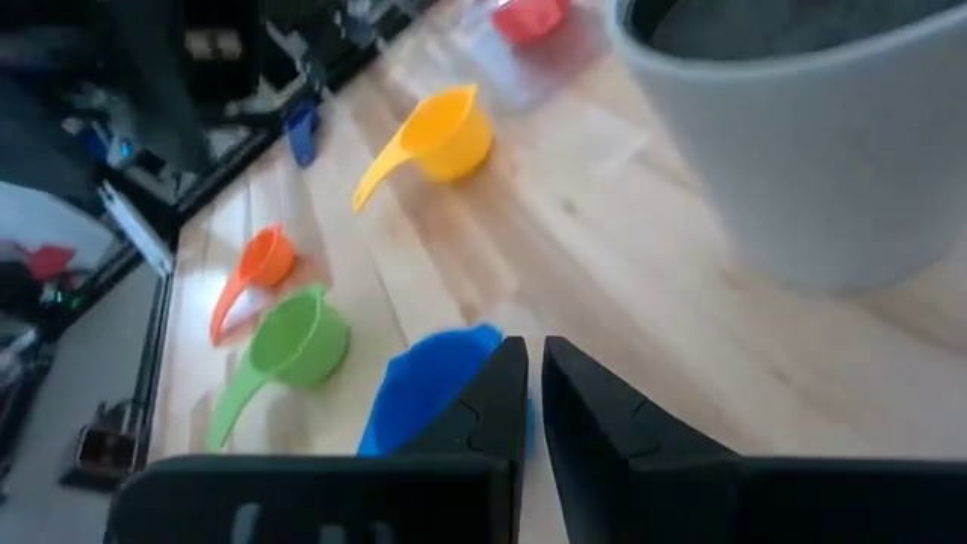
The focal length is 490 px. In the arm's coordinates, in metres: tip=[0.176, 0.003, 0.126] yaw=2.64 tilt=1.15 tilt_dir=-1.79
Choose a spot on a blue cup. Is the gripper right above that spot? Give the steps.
Blue cup: at (431, 370)
Where the gripper would land: (697, 510)
Gap right in the image ≈ -0.108 m
Gap up in the image ≈ 0.075 m
Image right, in the arm's axes = (cos(yaw), sin(yaw)) = (cos(2.64), sin(2.64)) = (-0.877, 0.481)
Image up, in the arm's axes = (-sin(yaw), cos(yaw)) = (-0.481, -0.877)
Move = gap right * image right + gap up * image up = -0.108 * (-0.877, 0.481) + 0.075 * (-0.481, -0.877) = (0.059, -0.118) m
Goal = tip + move = (0.176, 0.003) + (0.059, -0.118) = (0.235, -0.115) m
Length of the move = sqrt(0.059^2 + (-0.118)^2) = 0.132 m
Lined up (within 0.02 m)? 0.132 >= 0.02, so no
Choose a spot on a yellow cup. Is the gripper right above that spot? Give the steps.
Yellow cup: at (455, 115)
Where the gripper would land: (697, 510)
Gap right in the image ≈ -0.108 m
Gap up in the image ≈ 0.326 m
Image right, in the arm's axes = (cos(yaw), sin(yaw)) = (cos(2.64), sin(2.64)) = (-0.877, 0.481)
Image up, in the arm's axes = (-sin(yaw), cos(yaw)) = (-0.481, -0.877)
Move = gap right * image right + gap up * image up = -0.108 * (-0.877, 0.481) + 0.326 * (-0.481, -0.877) = (-0.062, -0.338) m
Goal = tip + move = (0.176, 0.003) + (-0.062, -0.338) = (0.114, -0.335) m
Length of the move = sqrt((-0.062)^2 + (-0.338)^2) = 0.344 m
Lined up (within 0.02 m)? 0.344 >= 0.02, so no
